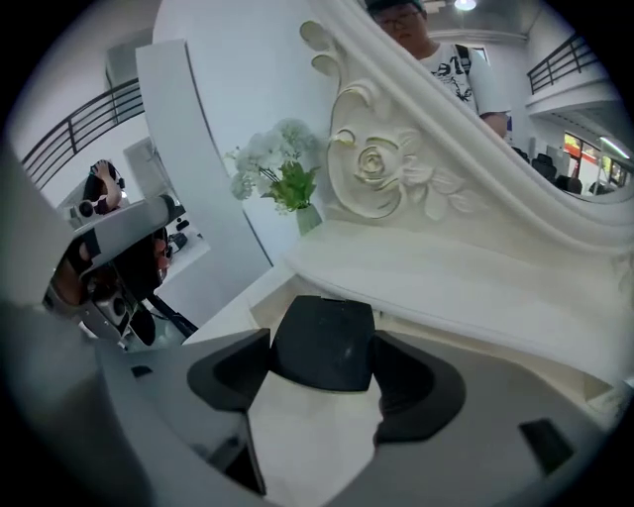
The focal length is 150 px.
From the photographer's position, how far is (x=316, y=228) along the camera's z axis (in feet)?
0.928

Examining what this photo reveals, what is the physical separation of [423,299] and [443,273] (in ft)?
0.144

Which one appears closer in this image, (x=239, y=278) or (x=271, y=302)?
(x=271, y=302)

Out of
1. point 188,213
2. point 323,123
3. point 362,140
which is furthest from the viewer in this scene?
point 188,213

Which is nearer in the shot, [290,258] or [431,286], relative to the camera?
[431,286]

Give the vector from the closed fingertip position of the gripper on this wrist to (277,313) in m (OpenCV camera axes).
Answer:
(-0.060, 0.040, 0.125)

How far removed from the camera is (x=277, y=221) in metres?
0.550

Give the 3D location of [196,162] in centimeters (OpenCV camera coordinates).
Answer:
(-55.1, -42.3, 49.7)

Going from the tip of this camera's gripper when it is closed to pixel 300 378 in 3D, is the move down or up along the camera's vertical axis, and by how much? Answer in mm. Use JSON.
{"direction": "down", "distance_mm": 27}

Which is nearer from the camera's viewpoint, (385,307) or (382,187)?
(385,307)

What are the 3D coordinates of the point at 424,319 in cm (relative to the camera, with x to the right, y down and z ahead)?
(9.1, 5.4, 10.8)

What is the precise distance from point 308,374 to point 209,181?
32.35 inches

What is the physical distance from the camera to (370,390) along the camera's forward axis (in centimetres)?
13.4

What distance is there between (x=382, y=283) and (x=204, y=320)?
38.18 inches

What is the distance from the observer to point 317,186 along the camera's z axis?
279 mm

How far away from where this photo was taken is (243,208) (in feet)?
2.375

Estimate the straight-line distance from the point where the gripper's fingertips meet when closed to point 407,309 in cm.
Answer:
8.7

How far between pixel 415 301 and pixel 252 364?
5.42 inches

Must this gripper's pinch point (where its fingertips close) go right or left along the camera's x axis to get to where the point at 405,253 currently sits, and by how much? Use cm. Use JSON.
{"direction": "right", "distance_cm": 11.5}

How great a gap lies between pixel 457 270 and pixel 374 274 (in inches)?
3.68

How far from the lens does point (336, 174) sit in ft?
0.713

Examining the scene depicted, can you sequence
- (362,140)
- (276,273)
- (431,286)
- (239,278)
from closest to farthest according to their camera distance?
(431,286) < (362,140) < (276,273) < (239,278)

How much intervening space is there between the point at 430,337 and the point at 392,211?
0.600 ft

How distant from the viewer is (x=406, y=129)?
0.121m

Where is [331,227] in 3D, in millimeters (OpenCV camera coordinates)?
(23, -53, 269)

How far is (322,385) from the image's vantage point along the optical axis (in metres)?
0.079

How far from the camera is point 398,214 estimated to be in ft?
0.631
